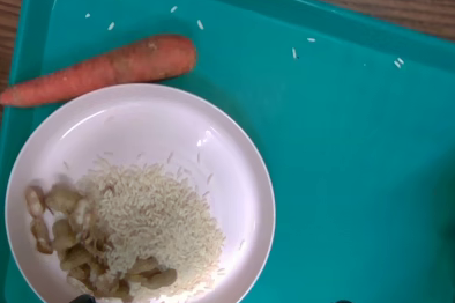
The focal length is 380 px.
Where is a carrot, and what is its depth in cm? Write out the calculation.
Location: (159, 58)
Endpoints: (0, 94), (194, 49)
Span in the image = √((194 − 0)² + (94 − 49)²) = 199 px
Physical span ≈ 12.5 cm
Depth = focal length × physical span / span in the image = 380 × 12.5 / 199 = 23.9 cm
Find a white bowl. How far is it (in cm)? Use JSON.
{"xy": [128, 119], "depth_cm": 25.9}
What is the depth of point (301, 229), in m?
0.295
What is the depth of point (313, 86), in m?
0.275
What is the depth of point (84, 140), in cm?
25.9
